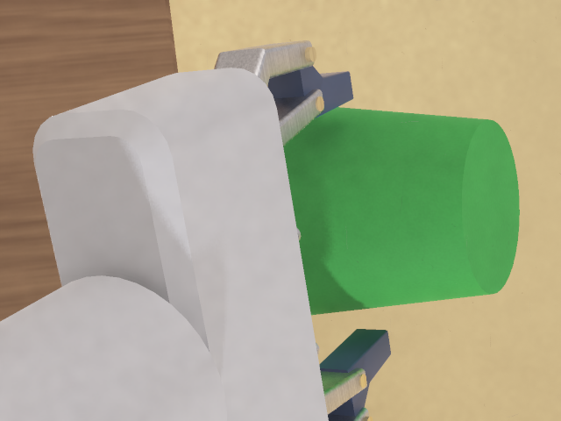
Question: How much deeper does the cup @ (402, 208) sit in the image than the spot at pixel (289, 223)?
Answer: 49 mm.

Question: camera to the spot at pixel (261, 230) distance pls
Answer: 278 mm.

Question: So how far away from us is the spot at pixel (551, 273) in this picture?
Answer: 1222 mm.

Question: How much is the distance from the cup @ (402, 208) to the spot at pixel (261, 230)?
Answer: 75 mm.

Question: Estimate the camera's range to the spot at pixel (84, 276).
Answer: 261 mm.

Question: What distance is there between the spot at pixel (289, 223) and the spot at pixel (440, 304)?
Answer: 928 mm.

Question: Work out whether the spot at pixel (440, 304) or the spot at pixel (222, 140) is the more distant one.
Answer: The spot at pixel (440, 304).

